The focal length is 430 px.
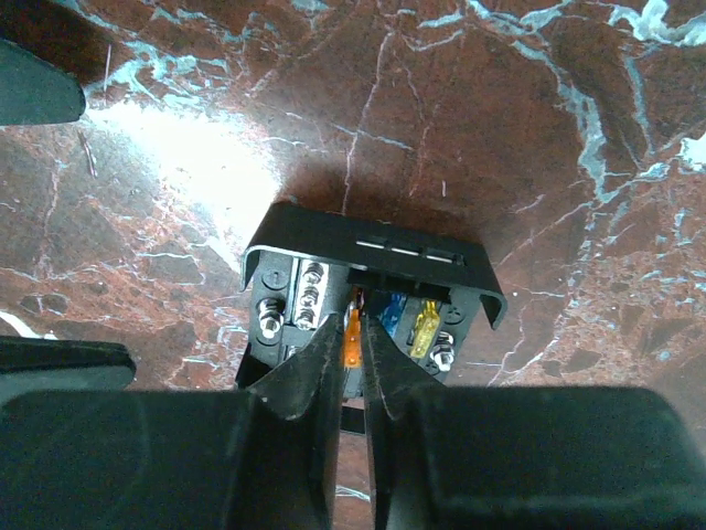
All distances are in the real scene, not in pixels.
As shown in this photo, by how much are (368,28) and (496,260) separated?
95mm

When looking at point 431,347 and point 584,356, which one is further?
point 584,356

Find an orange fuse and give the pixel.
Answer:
(352, 337)

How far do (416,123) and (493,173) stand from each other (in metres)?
0.033

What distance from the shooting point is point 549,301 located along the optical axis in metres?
0.179

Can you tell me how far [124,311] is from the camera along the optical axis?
19.6 centimetres

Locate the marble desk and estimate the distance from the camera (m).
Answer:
(496, 110), 0.139 m

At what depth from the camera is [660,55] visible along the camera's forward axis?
12.7 centimetres

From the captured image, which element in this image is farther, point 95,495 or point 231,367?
point 231,367

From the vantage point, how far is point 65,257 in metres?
0.182

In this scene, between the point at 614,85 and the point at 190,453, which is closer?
the point at 190,453

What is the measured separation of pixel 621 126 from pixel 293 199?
113 millimetres

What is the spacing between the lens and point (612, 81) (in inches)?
5.19

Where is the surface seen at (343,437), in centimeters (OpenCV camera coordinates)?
(-0.7, 9.0, 23.1)

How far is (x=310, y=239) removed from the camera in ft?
0.466

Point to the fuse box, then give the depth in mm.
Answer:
(364, 248), 144 mm

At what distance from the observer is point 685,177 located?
14.7 centimetres

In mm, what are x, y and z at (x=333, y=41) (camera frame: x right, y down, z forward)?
(-7, -69, 131)

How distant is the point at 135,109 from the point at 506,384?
193mm

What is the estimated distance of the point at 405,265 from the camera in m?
0.141
